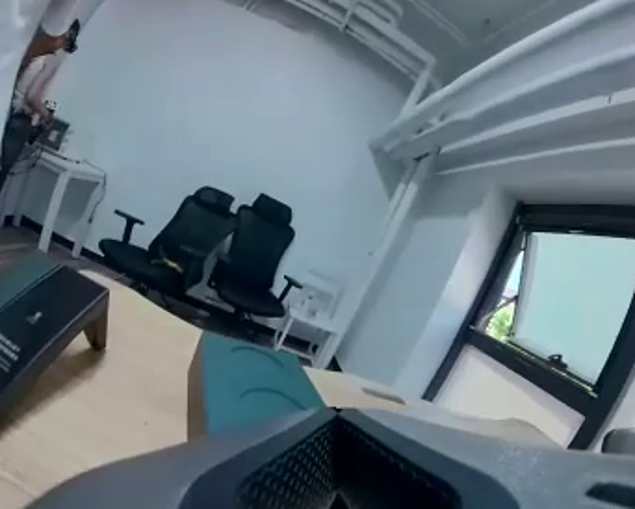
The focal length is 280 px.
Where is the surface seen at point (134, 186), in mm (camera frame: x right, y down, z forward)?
(-1555, -589, 2166)

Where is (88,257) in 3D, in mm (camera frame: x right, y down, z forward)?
(-2059, -3, 2162)

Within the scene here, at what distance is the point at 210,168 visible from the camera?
89.87 inches

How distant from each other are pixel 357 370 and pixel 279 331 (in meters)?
0.802

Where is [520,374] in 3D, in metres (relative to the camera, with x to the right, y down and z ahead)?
(1.015, 0.594, 1.120)

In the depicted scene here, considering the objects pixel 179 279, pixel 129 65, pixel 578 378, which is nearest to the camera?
pixel 578 378

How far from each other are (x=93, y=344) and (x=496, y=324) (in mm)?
2063

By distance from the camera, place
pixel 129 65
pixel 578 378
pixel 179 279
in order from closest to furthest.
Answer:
pixel 578 378, pixel 179 279, pixel 129 65

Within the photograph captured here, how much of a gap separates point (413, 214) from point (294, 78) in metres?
1.625

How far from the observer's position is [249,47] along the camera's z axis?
2223 millimetres

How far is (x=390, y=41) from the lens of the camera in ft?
6.807

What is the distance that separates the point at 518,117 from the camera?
3.733 ft

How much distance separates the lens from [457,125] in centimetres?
152.8

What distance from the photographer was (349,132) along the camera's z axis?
98.24 inches

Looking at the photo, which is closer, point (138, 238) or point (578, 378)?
point (578, 378)

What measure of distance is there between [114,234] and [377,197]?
7.926 feet

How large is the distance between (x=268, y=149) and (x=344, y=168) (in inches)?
27.55

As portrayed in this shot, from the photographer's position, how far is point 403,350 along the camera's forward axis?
1657mm

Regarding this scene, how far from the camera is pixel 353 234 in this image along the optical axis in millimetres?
2614

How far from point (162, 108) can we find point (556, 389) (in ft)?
10.681

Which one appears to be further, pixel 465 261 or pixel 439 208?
pixel 439 208

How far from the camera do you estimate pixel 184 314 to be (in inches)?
84.20

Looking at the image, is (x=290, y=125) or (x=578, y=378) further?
(x=290, y=125)
